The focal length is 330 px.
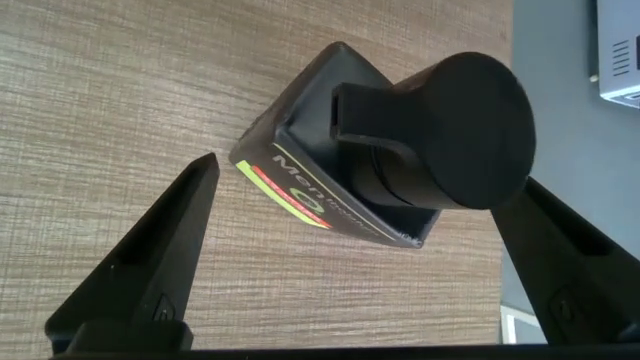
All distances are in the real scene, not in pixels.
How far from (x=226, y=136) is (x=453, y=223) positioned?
0.16 metres

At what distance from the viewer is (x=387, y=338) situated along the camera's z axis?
205 millimetres

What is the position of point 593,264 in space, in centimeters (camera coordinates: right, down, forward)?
(6.3, 2.0, 7.4)

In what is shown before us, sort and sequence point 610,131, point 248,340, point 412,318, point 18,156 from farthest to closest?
point 610,131 → point 412,318 → point 248,340 → point 18,156

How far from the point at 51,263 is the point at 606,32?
93.57 inches

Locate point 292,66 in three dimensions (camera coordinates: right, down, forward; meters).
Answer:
(-0.015, -0.065, 0.186)

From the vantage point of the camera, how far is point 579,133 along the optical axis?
5.581ft

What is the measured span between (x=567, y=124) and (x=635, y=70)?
405 millimetres

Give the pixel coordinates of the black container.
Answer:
(330, 190)

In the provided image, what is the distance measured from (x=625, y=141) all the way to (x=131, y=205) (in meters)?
2.56

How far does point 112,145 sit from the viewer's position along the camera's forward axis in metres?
0.15

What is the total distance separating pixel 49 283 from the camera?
0.14m

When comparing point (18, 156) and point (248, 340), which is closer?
point (18, 156)

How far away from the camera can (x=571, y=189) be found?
5.441 feet

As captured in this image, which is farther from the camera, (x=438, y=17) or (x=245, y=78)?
(x=438, y=17)

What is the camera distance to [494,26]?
0.26m

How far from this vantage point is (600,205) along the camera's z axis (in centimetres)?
176.3

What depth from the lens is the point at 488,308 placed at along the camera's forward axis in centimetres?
24.1
